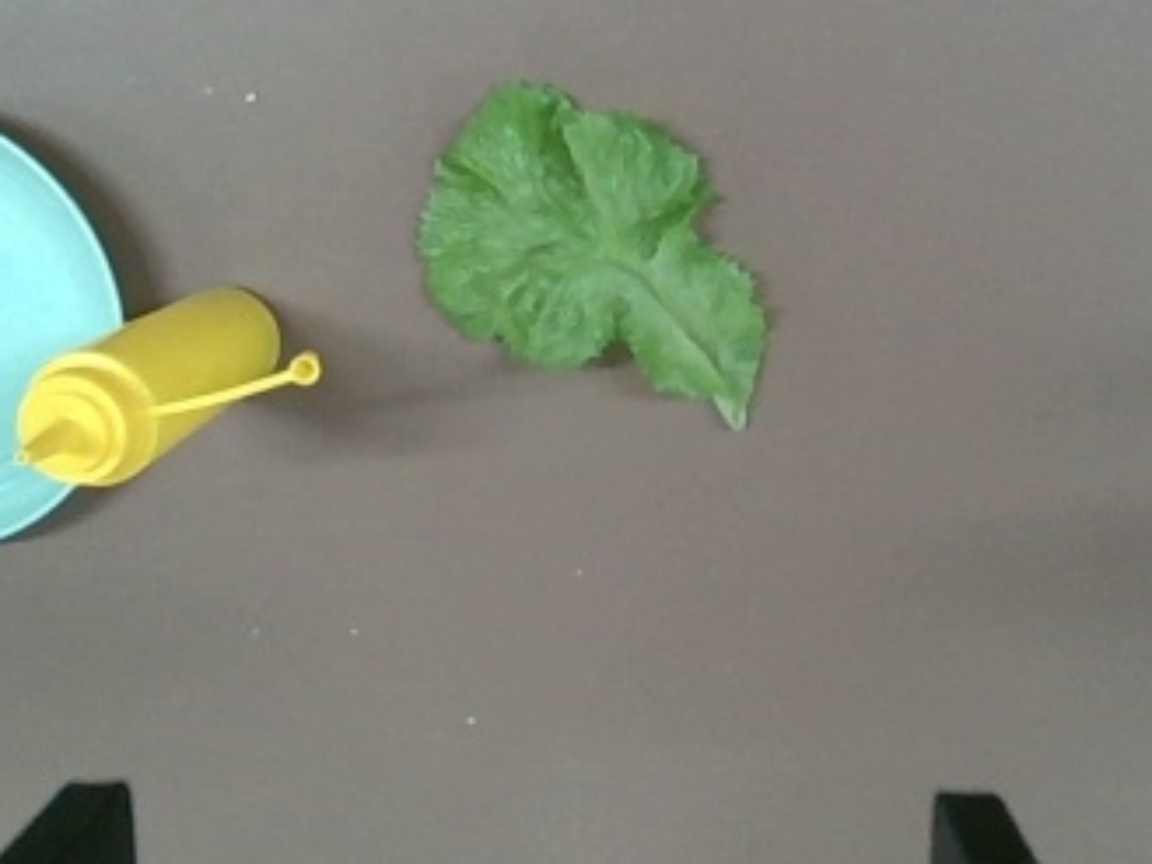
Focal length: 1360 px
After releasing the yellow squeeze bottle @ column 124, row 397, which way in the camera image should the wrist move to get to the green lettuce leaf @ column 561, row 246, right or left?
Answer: right
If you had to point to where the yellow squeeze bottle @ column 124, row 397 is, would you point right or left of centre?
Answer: left
